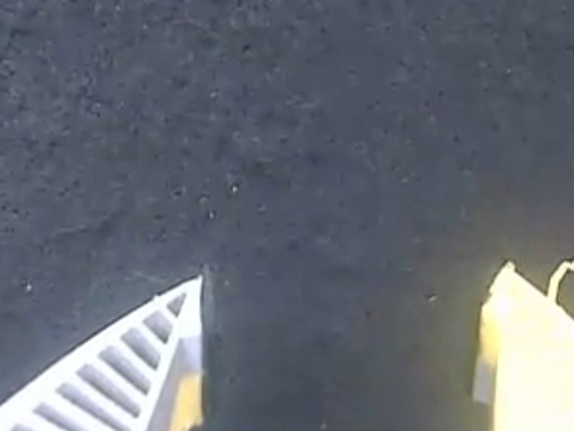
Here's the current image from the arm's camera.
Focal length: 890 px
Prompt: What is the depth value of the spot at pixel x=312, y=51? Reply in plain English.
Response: The spot at pixel x=312, y=51 sits 19.3 cm from the camera.

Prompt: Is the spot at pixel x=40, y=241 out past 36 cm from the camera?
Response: No.

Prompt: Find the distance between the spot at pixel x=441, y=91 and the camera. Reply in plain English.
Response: The z-distance from the camera to the spot at pixel x=441, y=91 is 21.3 cm.

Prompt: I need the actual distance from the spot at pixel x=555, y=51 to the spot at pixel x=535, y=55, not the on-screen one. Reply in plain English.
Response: The spot at pixel x=555, y=51 and the spot at pixel x=535, y=55 sit about 0.7 cm from each other.

